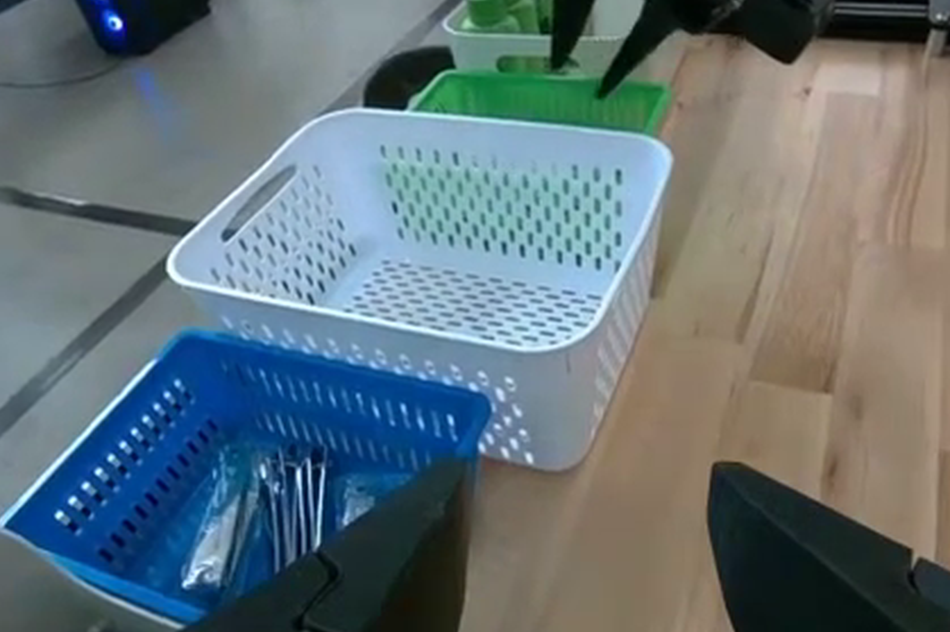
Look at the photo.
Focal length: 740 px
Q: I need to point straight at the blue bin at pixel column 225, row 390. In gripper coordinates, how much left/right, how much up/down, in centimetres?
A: left 15 and down 6
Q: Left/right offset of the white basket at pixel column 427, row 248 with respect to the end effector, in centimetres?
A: left 7
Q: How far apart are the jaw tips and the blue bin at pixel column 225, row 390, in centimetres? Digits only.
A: 27
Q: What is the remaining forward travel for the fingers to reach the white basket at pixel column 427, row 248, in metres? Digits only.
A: 0.33
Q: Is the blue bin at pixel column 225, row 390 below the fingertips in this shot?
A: no
